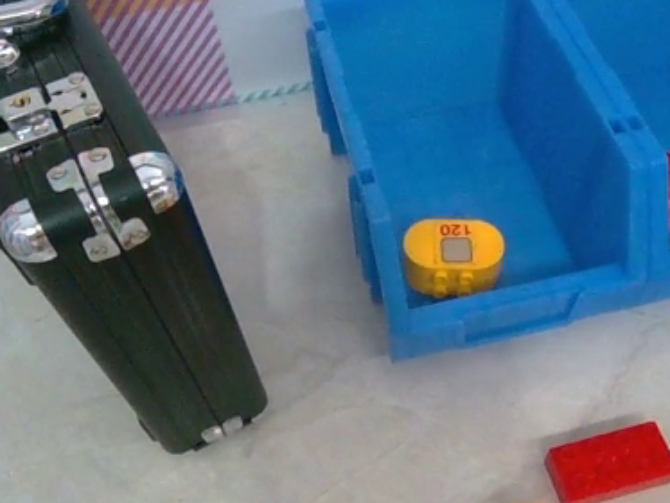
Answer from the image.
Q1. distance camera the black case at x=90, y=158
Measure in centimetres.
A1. 26 cm

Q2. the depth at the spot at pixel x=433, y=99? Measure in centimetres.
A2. 55 cm

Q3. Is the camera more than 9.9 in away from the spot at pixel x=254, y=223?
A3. yes

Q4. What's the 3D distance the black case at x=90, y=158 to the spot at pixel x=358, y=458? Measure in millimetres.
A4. 231 mm

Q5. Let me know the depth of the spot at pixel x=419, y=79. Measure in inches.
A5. 21 in

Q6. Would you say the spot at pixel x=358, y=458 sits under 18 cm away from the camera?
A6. no

